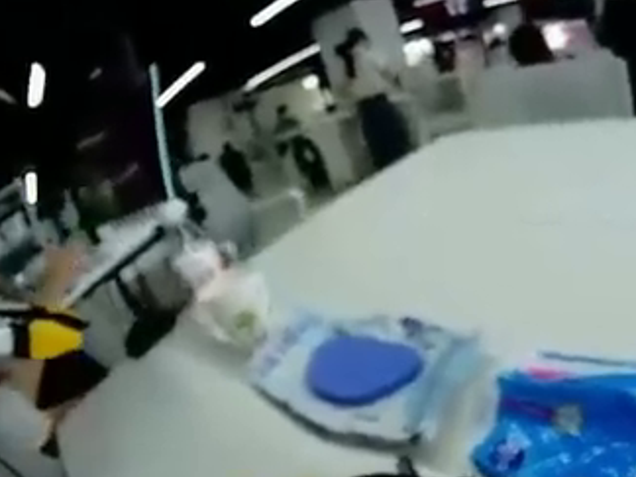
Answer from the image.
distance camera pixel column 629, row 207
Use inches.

15.7 in

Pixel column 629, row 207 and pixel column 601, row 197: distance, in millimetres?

53 mm

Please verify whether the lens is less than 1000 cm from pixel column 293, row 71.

yes

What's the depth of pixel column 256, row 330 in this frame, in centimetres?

42.7 cm

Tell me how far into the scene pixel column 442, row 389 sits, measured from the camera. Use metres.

0.241 m

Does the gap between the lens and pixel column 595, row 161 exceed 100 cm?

no

